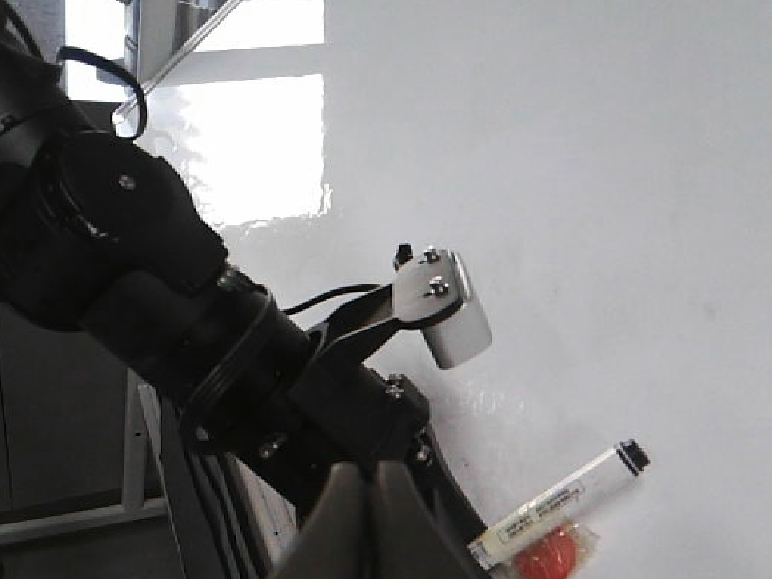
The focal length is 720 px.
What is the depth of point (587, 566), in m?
0.307
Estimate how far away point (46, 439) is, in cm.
117.0
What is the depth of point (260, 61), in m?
0.679
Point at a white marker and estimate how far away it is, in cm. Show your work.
Location: (619, 466)
Edges: (475, 559), (642, 450)
Size in pixels = sqrt((642 - 475)^2 + (559 - 450)^2) = 199 px
True size: about 8.7 cm
Depth = focal length * true size / size in pixels = 720 * 8.7 / 199 = 31.5 cm
